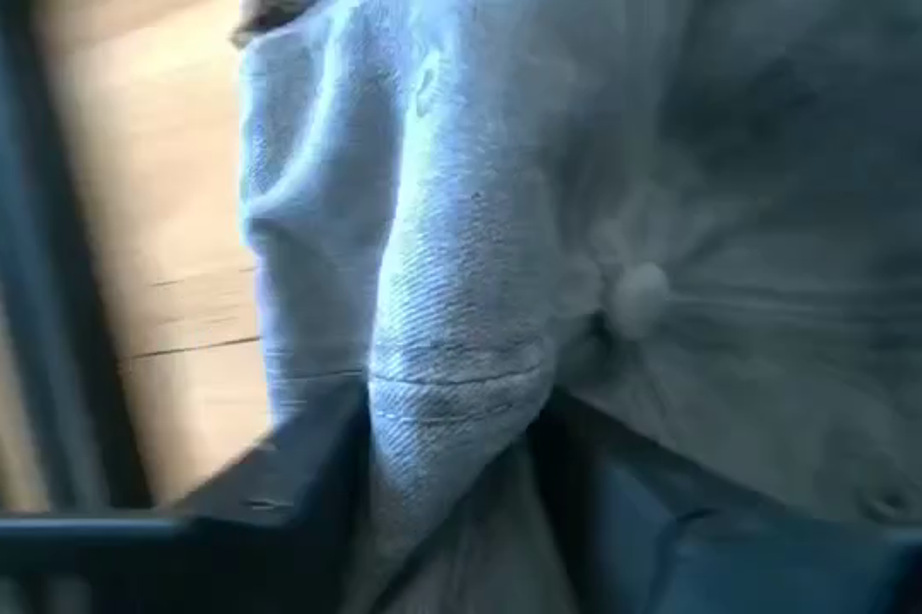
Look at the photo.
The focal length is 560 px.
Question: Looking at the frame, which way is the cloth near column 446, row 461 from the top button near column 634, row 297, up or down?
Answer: Down

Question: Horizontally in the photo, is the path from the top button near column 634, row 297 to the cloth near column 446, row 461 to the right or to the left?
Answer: Left

